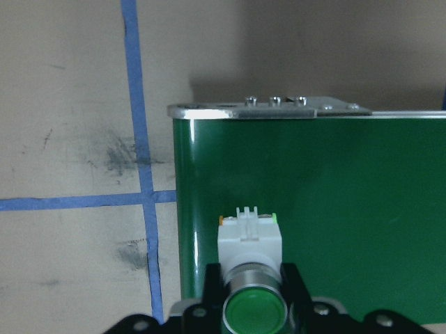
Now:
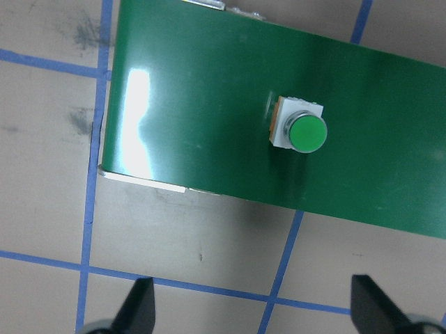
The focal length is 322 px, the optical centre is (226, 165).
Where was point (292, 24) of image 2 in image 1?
[372, 86]
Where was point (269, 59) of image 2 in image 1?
[384, 161]
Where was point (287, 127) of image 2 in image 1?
moved
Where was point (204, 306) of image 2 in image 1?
out of view
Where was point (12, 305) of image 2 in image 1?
out of view
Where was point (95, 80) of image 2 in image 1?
[140, 206]
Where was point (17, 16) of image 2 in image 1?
[30, 156]
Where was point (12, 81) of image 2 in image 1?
[41, 230]
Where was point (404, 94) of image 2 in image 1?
out of view
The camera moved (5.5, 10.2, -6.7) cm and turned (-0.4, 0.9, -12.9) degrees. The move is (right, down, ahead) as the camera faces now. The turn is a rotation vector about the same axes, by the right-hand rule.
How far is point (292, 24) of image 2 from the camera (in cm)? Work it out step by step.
Match in image 1: (372, 86)
Lens distortion: small
Without the rotation = (372, 86) rotated by (0.4, -0.9, 12.9) degrees = (380, 118)
Parallax in y = 118 - 24 = 94 px
Pixels from centre = 118 - 165 = -47 px
Depth = (focal length * move down - pixels from centre * move ahead) / parallax = (322 * 10.2 - (-47) * (-6.7)) / 94 = (3284.4 - 314.9) / 94 = 2969.5 / 94 = 31.6 cm
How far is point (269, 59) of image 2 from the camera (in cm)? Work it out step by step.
Match in image 1: (384, 161)
Lens distortion: small
Without the rotation = (384, 161) rotated by (0.4, -0.9, 12.9) degrees = (375, 193)
Parallax in y = 193 - 59 = 134 px
Pixels from centre = 193 - 165 = 28 px
Depth = (focal length * move down - pixels from centre * move ahead) / parallax = (322 * 10.2 - 28 * (-6.7)) / 134 = (3284.4 - (-187.6)) / 134 = 3472 / 134 = 25.9 cm
